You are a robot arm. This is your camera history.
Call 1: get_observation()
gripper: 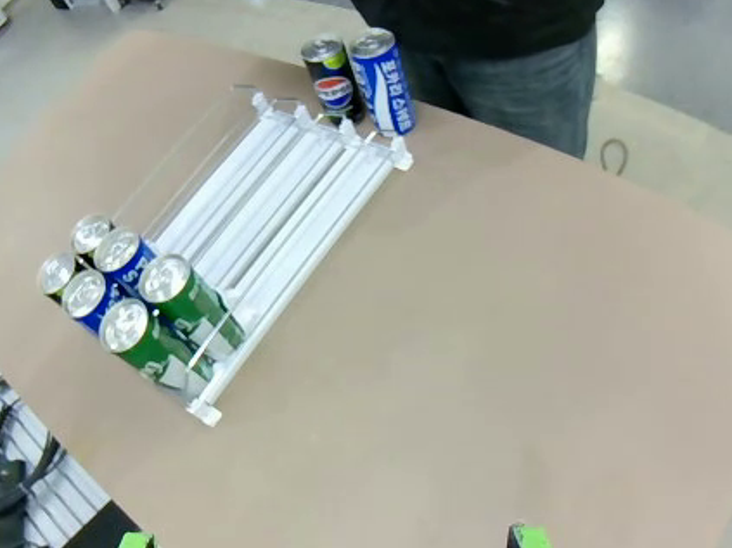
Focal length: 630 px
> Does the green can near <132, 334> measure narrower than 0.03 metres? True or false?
false
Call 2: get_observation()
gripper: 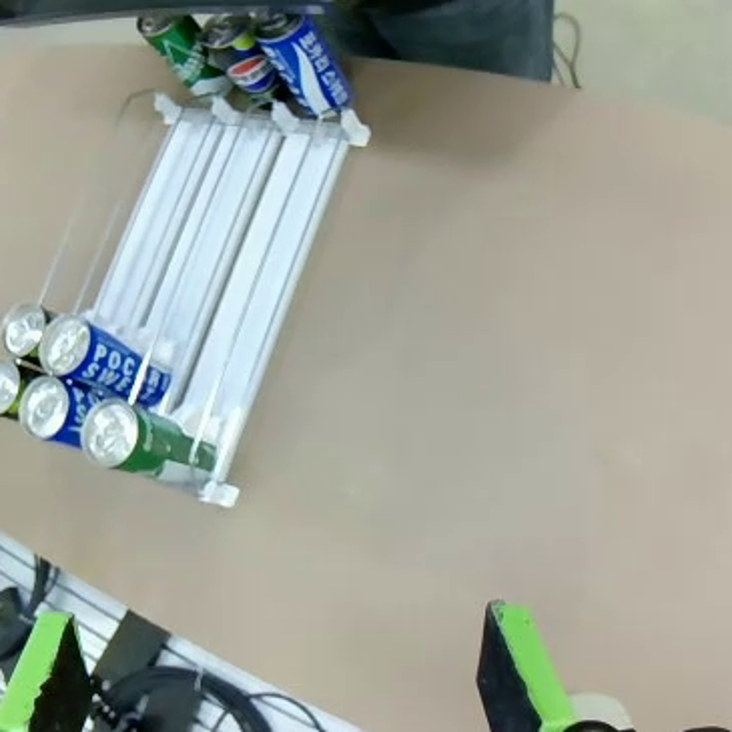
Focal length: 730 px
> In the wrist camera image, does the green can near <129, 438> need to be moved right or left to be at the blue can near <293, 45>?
right
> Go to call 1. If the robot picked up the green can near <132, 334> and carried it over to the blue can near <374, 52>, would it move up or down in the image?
up
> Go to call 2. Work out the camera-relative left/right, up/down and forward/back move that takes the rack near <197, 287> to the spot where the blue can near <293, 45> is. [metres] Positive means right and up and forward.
(+0.093, +0.208, -0.097)
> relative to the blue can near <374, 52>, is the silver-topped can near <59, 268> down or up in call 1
down
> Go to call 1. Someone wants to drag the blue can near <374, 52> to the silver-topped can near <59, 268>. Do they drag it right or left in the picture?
left
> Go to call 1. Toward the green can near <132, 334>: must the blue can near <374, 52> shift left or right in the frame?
left
